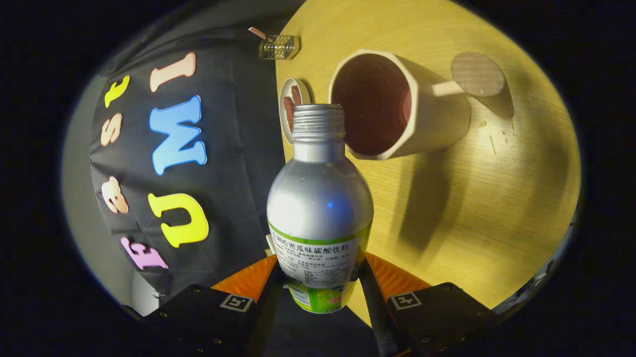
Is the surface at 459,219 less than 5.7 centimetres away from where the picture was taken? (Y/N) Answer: N
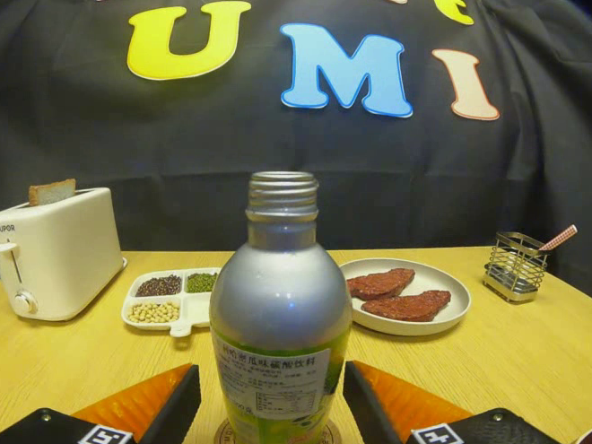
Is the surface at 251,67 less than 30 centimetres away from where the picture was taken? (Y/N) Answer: N
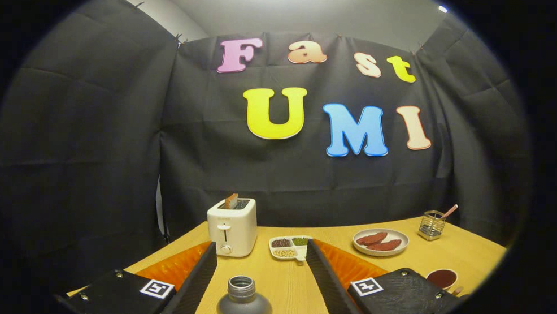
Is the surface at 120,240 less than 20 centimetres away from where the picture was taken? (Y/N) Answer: N
